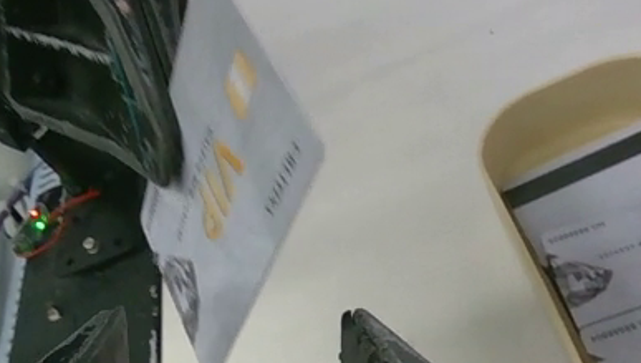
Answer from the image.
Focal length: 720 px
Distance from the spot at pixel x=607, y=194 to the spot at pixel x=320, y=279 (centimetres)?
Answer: Around 14.8 centimetres
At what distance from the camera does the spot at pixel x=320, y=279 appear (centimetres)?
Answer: Around 39.6 centimetres
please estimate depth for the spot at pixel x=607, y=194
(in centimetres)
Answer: Around 34.7 centimetres
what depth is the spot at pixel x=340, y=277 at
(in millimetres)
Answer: Around 390 millimetres
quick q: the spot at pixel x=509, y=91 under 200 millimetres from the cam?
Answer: Nope
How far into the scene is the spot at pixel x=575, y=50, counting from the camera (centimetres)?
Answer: Around 42.8 centimetres
